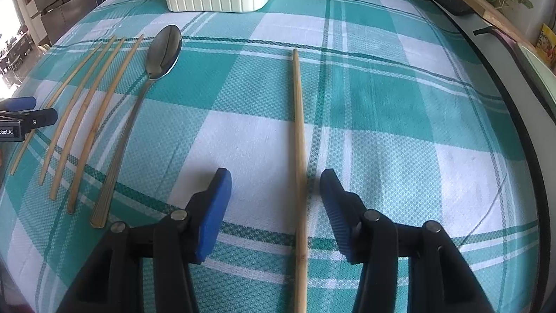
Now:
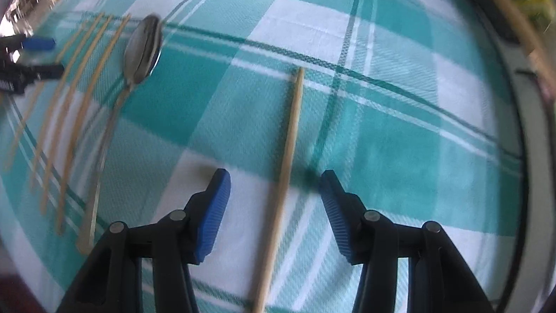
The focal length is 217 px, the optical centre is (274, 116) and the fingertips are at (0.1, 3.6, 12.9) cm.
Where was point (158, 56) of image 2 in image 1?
[178, 53]
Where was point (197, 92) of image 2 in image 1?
[215, 74]
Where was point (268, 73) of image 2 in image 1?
[270, 56]
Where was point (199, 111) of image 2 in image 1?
[219, 85]
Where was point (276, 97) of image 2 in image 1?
[280, 69]
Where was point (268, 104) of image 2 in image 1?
[275, 74]
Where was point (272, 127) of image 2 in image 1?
[281, 87]
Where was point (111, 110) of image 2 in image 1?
[137, 95]
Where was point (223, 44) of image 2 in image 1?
[230, 43]
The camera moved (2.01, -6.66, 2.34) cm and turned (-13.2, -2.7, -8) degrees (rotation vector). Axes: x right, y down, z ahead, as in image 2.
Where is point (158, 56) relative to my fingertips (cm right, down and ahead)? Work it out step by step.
Match in image 1: (178, 53)
Lens distortion: significant, but it mostly cancels in the depth
With the camera's turn undone = (178, 53) rotated by (13.2, 2.7, 8) degrees = (195, -18)
Parallax in y = -18 − 56 = -74 px
Pixels from centre = -18 − 116 = -134 px
Depth = (focal length × move down − pixels from centre × move ahead) ÷ parallax = (217 × (-6.66) − (-134) × 2.34) ÷ (-74) = (-1445.22 − (-313.56)) ÷ (-74) = -1131.66 ÷ (-74) = 15.3 cm
Right of the camera ≈ -9.4 cm
Down from the camera ≈ -4.8 cm
Offset = (right, down, depth) − fingertips = (-9.4, -4.8, 15.3) − (0.1, 3.6, 12.9) = (-9.5, -8.4, 2.4) cm
If I closed now, would that point be between the fingertips? no
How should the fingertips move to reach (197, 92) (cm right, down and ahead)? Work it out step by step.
Match in image 1: (215, 74)
Lens distortion: small
With the camera's turn undone = (215, 74) rotated by (13.2, 2.7, 8) degrees = (232, 12)
Parallax in y = 12 − 92 = -80 px
Pixels from centre = 12 − 116 = -104 px
Depth = (focal length × move down − pixels from centre × move ahead) ÷ parallax = (217 × (-6.66) − (-104) × 2.34) ÷ (-80) = (-1445.22 − (-243.36)) ÷ (-80) = -1201.86 ÷ (-80) = 15.0 cm
Right of the camera ≈ -5.7 cm
Down from the camera ≈ -1.7 cm
Offset = (right, down, depth) − fingertips = (-5.7, -1.7, 15.0) − (0.1, 3.6, 12.9) = (-5.8, -5.3, 2.1) cm
If I closed now, would that point be between the fingertips? no
